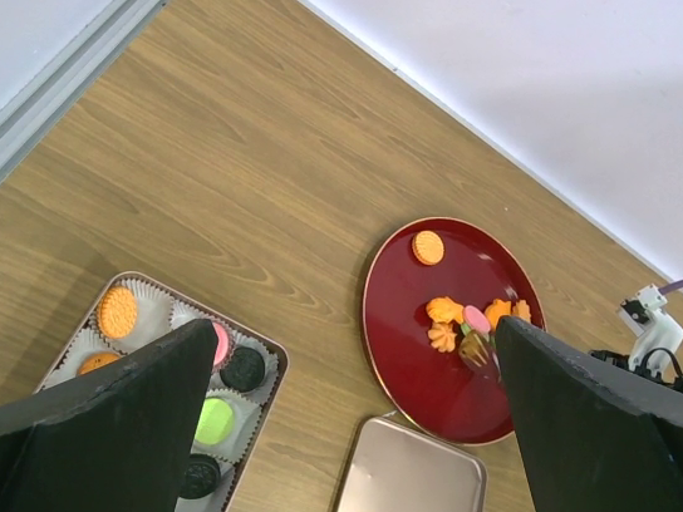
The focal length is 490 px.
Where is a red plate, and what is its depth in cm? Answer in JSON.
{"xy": [460, 405], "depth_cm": 62.6}
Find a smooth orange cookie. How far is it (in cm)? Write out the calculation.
Position in the image: (117, 313)
Endpoints: (117, 286), (117, 338)
Apparent span = 338 - 286 = 52 px
True span ≈ 4.7 cm
Depth = focal length * true span / apparent span = 490 * 4.7 / 52 = 44.3 cm
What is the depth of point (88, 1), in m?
0.560
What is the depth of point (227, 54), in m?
0.623
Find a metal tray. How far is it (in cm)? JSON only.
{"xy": [409, 510], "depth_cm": 55.4}
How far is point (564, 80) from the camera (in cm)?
70.0
